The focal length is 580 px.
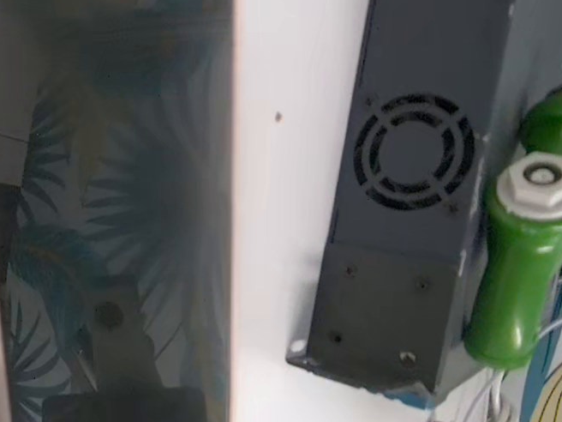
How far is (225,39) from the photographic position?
0.128 m

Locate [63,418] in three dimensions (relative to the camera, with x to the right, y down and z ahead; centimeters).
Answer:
(-3.9, 3.5, 9.7)

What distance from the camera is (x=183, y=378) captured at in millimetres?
133

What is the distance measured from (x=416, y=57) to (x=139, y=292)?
0.479 feet

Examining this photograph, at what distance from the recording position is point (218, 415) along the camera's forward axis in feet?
0.492

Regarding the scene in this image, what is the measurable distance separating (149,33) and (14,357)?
60mm

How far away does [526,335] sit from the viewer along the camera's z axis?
225 mm

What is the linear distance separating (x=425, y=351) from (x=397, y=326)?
11 millimetres

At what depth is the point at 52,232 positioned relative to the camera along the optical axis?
90 mm

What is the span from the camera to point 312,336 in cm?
22.9

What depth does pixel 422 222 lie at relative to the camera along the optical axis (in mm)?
221

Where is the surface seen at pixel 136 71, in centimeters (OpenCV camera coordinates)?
(-2.6, -2.4, 10.4)

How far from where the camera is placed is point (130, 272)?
0.110m

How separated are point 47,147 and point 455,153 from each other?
0.159m

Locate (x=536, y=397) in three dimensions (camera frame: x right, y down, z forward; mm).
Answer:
(267, 202, 778)

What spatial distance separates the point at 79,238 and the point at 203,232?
0.132 feet

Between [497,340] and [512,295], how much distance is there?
1.5 cm

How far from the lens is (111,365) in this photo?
108mm
